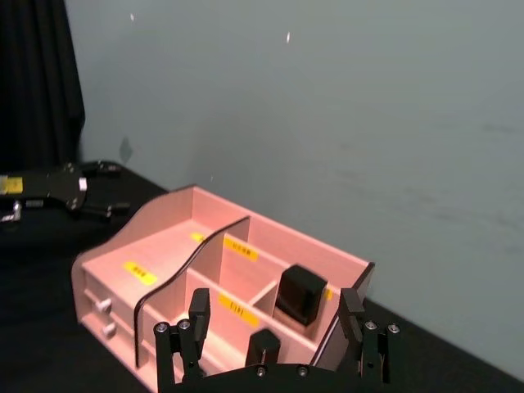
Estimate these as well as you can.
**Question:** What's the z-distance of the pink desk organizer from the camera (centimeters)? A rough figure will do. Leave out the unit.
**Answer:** 44

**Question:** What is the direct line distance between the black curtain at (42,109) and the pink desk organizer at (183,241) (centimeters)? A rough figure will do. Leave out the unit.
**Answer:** 76

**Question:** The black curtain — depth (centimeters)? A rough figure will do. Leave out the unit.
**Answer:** 90

